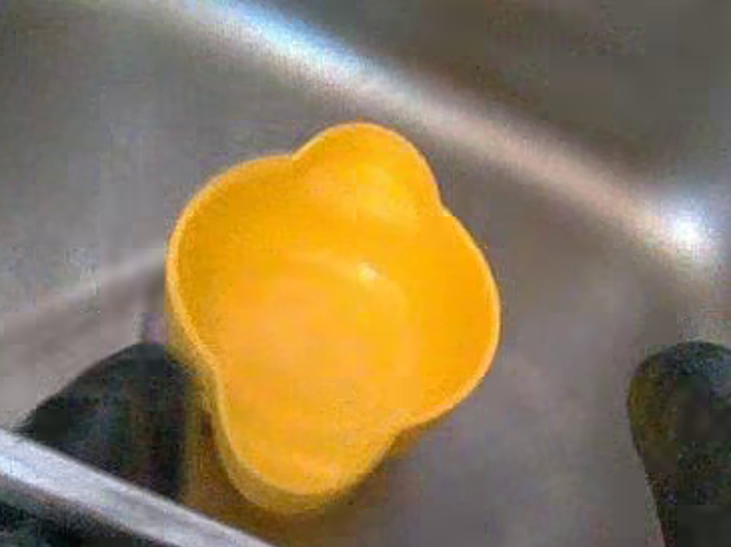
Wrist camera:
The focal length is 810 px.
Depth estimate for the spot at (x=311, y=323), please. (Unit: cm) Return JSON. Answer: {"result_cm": 25.2}
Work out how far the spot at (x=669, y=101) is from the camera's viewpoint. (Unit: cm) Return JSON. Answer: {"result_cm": 31.8}
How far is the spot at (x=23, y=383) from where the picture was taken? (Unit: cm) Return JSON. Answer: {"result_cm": 25.1}
